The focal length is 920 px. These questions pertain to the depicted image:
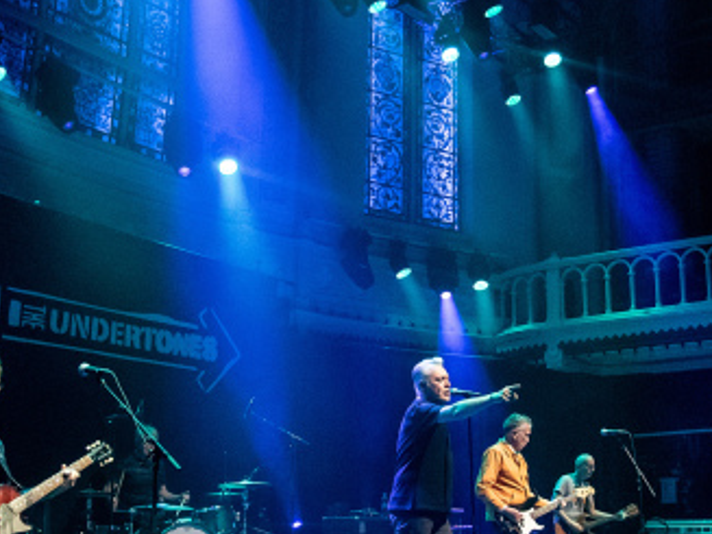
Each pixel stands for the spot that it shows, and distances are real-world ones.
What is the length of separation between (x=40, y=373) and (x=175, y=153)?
325cm

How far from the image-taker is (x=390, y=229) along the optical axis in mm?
13879

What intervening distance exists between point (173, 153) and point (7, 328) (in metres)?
3.16

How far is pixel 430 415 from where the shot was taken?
234 inches

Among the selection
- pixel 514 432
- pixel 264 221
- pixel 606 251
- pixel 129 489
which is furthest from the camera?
pixel 606 251

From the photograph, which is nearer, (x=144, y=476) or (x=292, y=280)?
(x=144, y=476)

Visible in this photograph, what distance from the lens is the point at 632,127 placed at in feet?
52.8

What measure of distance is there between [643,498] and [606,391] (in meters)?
1.86

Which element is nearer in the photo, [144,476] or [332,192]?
[144,476]

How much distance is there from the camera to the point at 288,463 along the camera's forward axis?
11.4m

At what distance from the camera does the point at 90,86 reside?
35.7 feet

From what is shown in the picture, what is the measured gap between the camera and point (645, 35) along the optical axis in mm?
16233

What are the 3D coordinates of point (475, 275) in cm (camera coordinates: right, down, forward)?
(192, 14, 1457)

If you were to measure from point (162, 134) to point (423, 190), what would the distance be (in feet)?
15.5

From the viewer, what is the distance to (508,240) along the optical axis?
50.4 feet

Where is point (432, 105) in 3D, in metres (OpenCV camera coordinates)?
(1.28, -2.65, 15.26)

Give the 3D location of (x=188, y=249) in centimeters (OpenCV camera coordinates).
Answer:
(-198, -20, 1124)

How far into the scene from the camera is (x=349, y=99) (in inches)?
548

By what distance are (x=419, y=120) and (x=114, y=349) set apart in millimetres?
7144

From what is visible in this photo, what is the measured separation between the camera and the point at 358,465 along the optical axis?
12.6 meters

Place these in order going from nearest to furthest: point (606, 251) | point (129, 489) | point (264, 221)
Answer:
point (129, 489) < point (264, 221) < point (606, 251)

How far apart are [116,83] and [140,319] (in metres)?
3.02

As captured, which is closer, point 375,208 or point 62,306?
point 62,306
